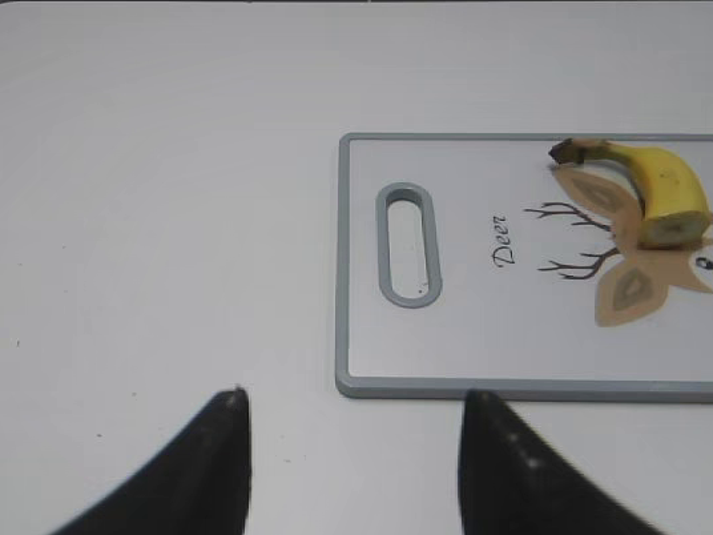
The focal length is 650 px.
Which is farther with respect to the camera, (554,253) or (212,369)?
(554,253)

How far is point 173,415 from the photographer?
0.36 metres

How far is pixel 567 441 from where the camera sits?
0.36 meters

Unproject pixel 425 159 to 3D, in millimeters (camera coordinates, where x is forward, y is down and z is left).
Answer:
(499, -83, -52)

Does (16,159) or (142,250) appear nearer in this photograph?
(142,250)

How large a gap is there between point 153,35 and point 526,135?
358 millimetres

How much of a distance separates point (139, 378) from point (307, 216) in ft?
0.53

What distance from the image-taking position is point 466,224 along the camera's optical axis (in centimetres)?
45.5

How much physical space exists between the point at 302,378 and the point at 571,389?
0.501 feet

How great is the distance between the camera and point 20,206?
468 millimetres

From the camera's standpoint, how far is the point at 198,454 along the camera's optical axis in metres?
0.10

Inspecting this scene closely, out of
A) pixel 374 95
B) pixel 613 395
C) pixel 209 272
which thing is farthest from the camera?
pixel 374 95

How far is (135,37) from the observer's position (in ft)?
2.01

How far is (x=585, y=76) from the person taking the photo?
574 mm

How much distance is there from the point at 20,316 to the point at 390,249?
23.9cm

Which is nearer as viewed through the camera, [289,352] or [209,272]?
[289,352]

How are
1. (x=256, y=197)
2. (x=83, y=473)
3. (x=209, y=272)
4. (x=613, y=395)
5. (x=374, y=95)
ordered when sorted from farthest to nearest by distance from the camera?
(x=374, y=95) → (x=256, y=197) → (x=209, y=272) → (x=613, y=395) → (x=83, y=473)

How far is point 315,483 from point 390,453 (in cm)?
4.3

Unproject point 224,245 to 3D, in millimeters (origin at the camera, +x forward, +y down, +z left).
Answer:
(446, -15, 91)

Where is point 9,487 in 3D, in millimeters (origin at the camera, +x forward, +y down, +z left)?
(338, 114, 179)

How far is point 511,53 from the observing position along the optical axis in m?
0.60

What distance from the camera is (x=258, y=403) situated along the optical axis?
1.212 feet

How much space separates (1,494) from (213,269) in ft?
0.57
